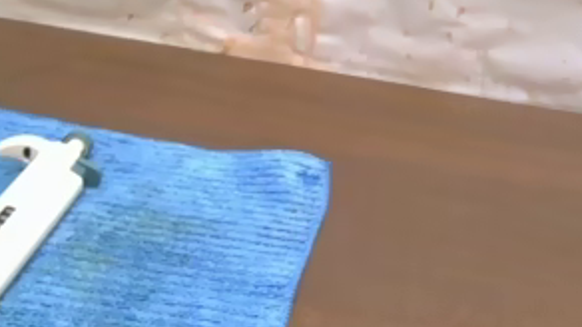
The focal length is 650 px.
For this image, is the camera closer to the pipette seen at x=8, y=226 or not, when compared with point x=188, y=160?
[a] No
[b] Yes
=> b
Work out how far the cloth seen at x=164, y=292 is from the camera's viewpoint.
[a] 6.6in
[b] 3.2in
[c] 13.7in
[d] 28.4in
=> c
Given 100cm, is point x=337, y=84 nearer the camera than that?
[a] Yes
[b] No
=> a
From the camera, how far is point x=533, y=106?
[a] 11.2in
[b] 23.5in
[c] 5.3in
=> b
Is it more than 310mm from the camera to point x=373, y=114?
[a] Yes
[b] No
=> a
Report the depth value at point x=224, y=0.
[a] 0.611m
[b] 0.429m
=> a
